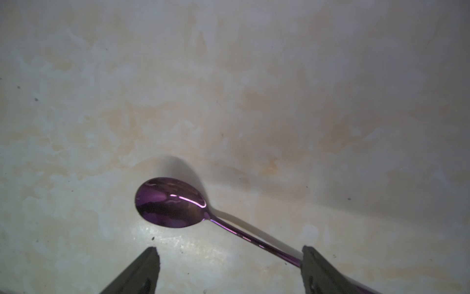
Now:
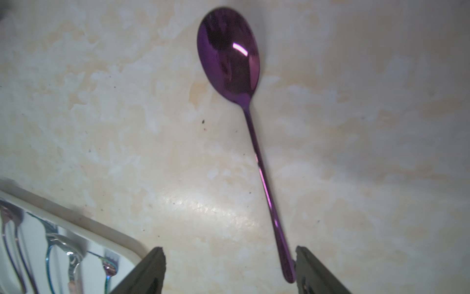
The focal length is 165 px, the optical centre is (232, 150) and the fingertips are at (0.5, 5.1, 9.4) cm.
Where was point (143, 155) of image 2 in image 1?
[93, 256]
